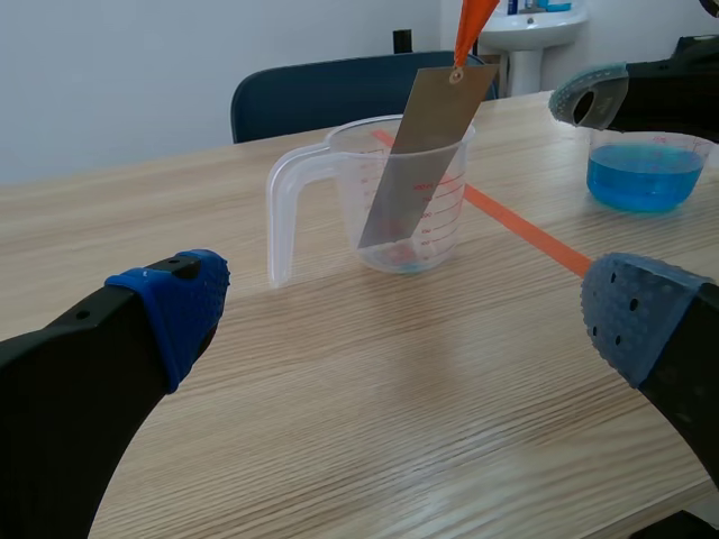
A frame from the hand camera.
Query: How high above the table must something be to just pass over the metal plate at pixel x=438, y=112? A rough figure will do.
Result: ~13 cm
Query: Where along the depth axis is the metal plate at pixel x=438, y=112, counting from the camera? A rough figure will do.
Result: ~22 cm
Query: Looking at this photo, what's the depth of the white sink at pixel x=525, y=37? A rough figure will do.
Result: ~223 cm
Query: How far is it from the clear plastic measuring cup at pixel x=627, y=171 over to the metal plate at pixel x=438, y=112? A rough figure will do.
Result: ~19 cm
